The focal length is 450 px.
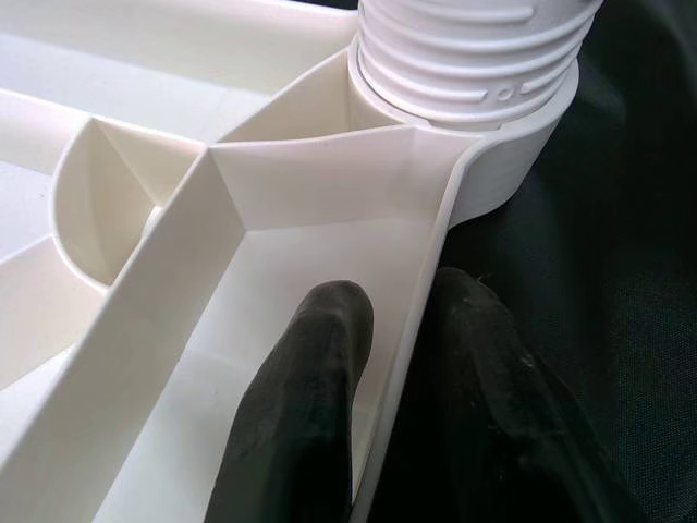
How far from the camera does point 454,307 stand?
78 millimetres

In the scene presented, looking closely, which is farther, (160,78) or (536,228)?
(160,78)

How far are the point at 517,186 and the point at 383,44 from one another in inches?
2.25

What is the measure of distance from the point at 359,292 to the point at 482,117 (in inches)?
1.86

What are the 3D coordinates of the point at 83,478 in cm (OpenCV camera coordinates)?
(-5.7, 4.6, 9.2)

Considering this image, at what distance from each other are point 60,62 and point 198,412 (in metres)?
0.17

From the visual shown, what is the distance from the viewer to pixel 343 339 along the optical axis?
0.07 meters

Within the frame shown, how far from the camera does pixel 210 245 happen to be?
0.12 m

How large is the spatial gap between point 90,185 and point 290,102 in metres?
0.06

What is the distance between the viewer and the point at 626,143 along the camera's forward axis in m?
0.14

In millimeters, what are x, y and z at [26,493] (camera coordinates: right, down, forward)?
(-59, 42, 80)

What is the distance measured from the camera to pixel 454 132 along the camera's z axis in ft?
0.32

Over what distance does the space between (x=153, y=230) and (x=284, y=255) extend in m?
0.04

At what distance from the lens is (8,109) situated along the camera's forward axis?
0.13 meters

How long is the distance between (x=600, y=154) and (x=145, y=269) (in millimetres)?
137

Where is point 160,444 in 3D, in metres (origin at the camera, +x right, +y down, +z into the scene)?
(-0.047, 0.045, 0.107)

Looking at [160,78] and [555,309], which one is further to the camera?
[160,78]

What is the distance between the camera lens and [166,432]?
108mm

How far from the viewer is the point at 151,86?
0.17m

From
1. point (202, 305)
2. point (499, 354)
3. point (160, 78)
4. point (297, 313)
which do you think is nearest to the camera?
point (499, 354)

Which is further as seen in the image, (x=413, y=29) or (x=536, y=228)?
(x=536, y=228)

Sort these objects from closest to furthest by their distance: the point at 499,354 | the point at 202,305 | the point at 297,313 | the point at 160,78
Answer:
the point at 499,354 < the point at 297,313 < the point at 202,305 < the point at 160,78

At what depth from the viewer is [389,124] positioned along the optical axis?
10.3 centimetres
